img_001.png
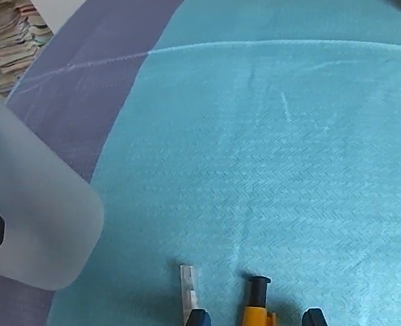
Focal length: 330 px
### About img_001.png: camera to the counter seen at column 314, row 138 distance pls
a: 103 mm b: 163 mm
b

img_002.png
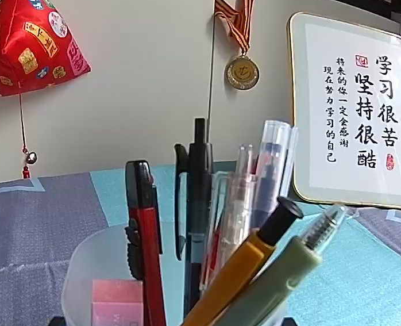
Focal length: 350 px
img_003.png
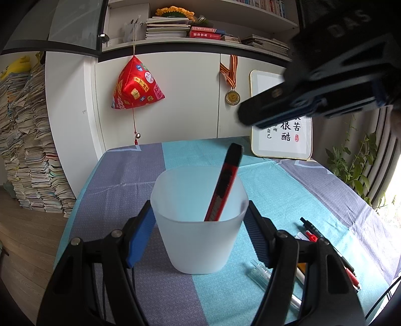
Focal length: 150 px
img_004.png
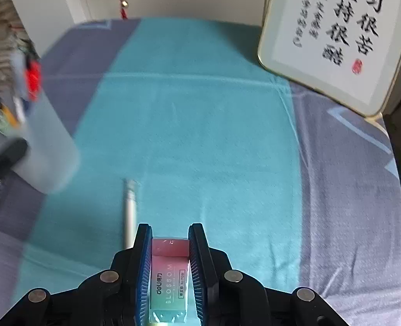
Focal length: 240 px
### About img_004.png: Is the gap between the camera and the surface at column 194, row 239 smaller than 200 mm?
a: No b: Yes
b

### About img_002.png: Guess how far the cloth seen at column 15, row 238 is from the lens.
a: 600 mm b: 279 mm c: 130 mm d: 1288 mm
b

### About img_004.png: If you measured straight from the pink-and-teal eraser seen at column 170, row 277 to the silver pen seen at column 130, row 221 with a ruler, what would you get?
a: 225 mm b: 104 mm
b

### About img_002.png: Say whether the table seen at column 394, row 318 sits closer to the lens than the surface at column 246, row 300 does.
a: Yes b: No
b

